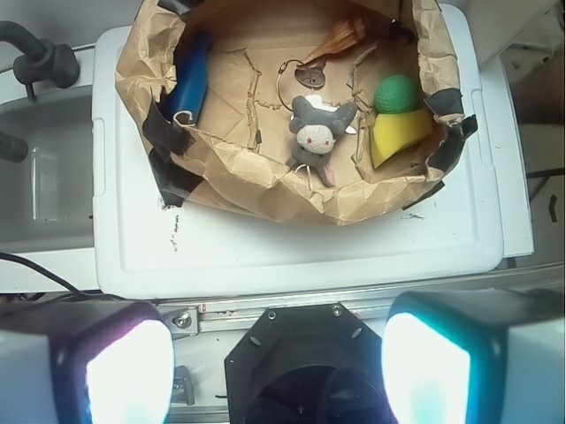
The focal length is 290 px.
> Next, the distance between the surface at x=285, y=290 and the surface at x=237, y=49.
25.3 cm
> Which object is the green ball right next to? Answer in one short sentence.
The green ball is right next to the yellow block.
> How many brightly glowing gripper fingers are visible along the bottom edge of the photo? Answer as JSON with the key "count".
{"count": 2}
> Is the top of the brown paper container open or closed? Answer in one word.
Open
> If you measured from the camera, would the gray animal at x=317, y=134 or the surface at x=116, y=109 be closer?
the gray animal at x=317, y=134
